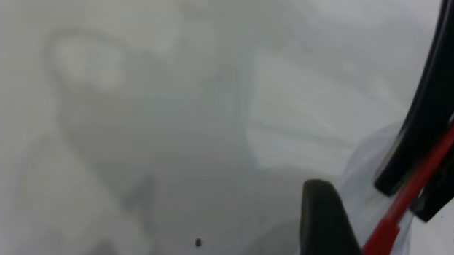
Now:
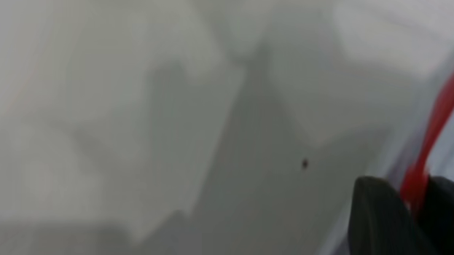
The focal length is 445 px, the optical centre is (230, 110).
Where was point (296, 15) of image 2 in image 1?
[191, 90]
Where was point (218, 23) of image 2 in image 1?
[106, 102]
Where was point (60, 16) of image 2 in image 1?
out of view
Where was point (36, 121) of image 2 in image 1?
out of view
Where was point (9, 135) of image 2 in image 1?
out of view
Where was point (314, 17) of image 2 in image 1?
[209, 90]
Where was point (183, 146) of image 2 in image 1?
[58, 239]
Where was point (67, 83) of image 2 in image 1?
out of view
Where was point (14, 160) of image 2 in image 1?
out of view
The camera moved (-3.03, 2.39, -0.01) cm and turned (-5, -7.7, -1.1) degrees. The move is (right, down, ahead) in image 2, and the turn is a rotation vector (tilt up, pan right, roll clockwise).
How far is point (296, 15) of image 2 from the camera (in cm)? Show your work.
Match in image 1: (191, 90)
Lens distortion: small
With the camera's turn undone = (191, 90) rotated by (5, 7.7, 1.1) degrees = (252, 51)
Shift in x = 252 - 296 = -44 px
Pixels from centre = 252 - 230 = 22 px
Depth = (focal length * move right - pixels from centre * move ahead) / shift = (445 * (-3.03) - 22 * (-0.01)) / (-44) = (-1348.35 - (-0.22)) / (-44) = -1348.13 / (-44) = 30.6 cm
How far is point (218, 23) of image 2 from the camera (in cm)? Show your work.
Match in image 1: (106, 102)
Lens distortion: small
With the camera's turn undone = (106, 102) rotated by (5, 7.7, 1.1) degrees = (169, 62)
Shift in x = 169 - 218 = -49 px
Pixels from centre = 169 - 230 = -61 px
Depth = (focal length * move right - pixels from centre * move ahead) / shift = (445 * (-3.03) - (-61) * (-0.01)) / (-49) = (-1348.35 - 0.61) / (-49) = -1348.96 / (-49) = 27.5 cm
